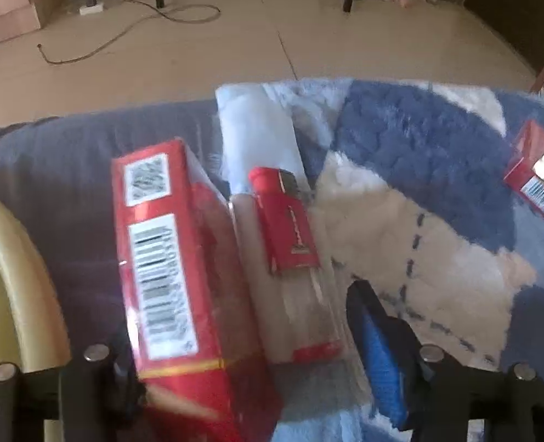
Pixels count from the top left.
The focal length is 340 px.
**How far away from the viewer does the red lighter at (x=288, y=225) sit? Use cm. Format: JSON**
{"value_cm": 12.3}

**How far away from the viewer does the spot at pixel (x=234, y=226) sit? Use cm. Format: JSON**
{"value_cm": 11.9}

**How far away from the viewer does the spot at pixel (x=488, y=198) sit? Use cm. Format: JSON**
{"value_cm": 16.2}

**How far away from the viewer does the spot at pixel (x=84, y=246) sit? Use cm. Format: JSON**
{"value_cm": 12.8}

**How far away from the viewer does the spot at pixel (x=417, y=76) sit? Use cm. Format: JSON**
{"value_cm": 110.6}

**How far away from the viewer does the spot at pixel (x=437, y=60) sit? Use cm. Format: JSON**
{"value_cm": 120.9}

